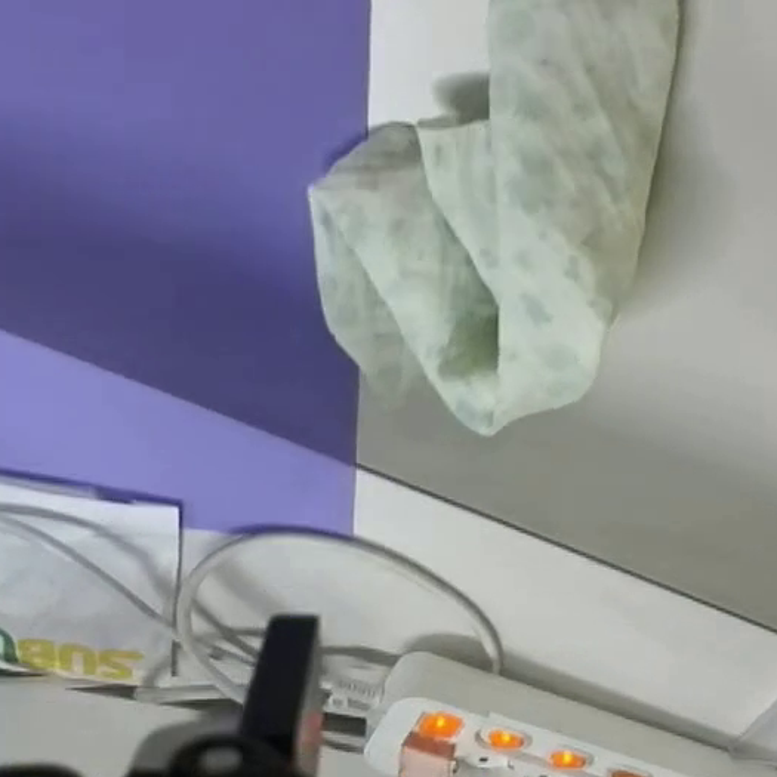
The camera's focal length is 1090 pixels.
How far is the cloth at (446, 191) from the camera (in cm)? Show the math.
Actual size: about 13.1 cm
Endpoints: (332, 169), (643, 229)
Size in the image = sqrt((643 - 332)^2 + (229 - 169)^2) = 317 px
Distance from the camera = focal length * actual size / size in the image = 1090 * 13.1 / 317 = 45.0 cm
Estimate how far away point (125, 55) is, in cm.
45.2
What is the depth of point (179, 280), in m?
0.519
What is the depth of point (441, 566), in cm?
62.5
